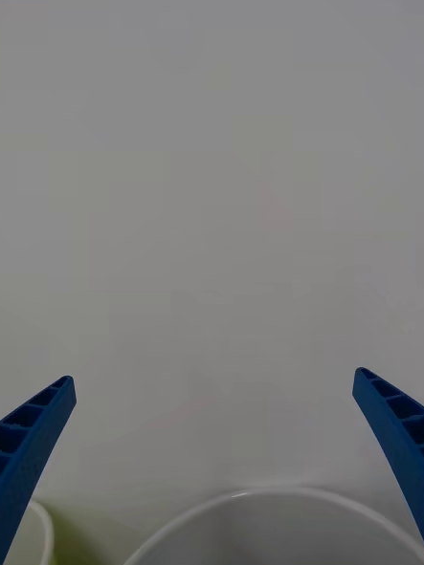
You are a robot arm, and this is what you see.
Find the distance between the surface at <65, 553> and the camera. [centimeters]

Around 32 centimeters.

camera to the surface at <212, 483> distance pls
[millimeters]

285 millimeters.

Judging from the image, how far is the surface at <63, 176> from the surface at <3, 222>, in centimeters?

That's roughly 6 centimeters.

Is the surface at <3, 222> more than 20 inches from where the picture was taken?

no

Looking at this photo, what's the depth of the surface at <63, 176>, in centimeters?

Estimated at 25 centimeters.

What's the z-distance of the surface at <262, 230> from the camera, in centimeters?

Approximately 23 centimeters.

